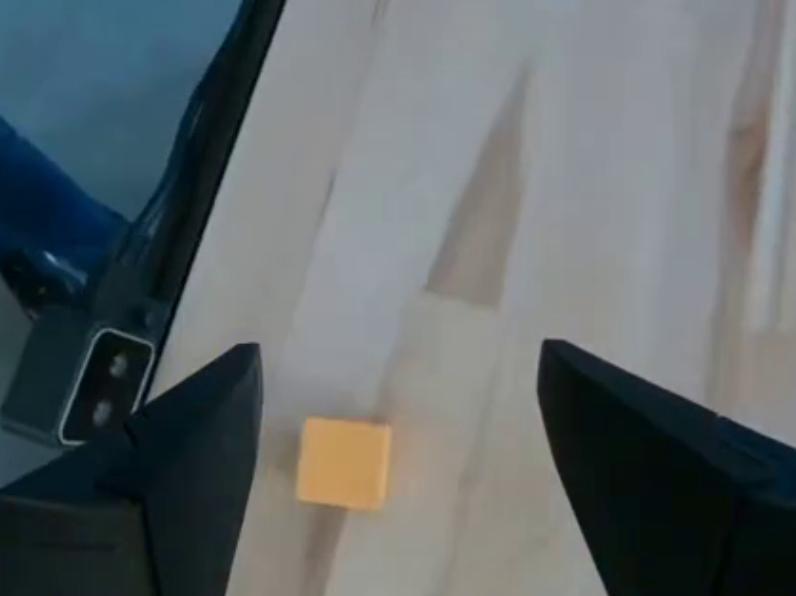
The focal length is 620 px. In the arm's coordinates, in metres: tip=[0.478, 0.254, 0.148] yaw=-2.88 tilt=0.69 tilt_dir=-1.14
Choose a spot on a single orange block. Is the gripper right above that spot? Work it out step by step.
Single orange block: pixel (344, 462)
Going straight down, the gripper lands at: (425, 421)
Error right in the picture ≈ -0.028 m
Error up in the picture ≈ -0.015 m
Picture right, in the arm's axes = (cos(yaw), sin(yaw)) = (cos(-2.88), sin(-2.88)) = (-0.966, -0.259)
Picture up, in the arm's axes = (-sin(yaw), cos(yaw)) = (0.259, -0.966)
Move = error right × picture right + error up × picture up = -0.028 × (-0.966, -0.259) + (-0.015) × (0.259, -0.966) = (0.023, 0.022) m
Goal = tip + move = (0.478, 0.254) + (0.023, 0.022) = (0.501, 0.276) m
Length of the move = √(0.023² + 0.022²) = 0.032 m
Lined up (within 0.02 m)? 0.032 ≥ 0.02, so no
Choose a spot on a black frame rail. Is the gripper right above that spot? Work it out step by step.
Black frame rail: pixel (211, 145)
Going straight down, the gripper lands at: (425, 421)
Error right in the picture ≈ -0.095 m
Error up in the picture ≈ 0.126 m
Picture right, in the arm's axes = (cos(yaw), sin(yaw)) = (cos(-2.88), sin(-2.88)) = (-0.966, -0.259)
Picture up, in the arm's axes = (-sin(yaw), cos(yaw)) = (0.259, -0.966)
Move = error right × picture right + error up × picture up = -0.095 × (-0.966, -0.259) + 0.126 × (0.259, -0.966) = (0.124, -0.097) m
Goal = tip + move = (0.478, 0.254) + (0.124, -0.097) = (0.602, 0.157) m
Length of the move = √(0.124² + (-0.097)²) = 0.157 m
Lined up (within 0.02 m)? 0.157 ≥ 0.02, so no
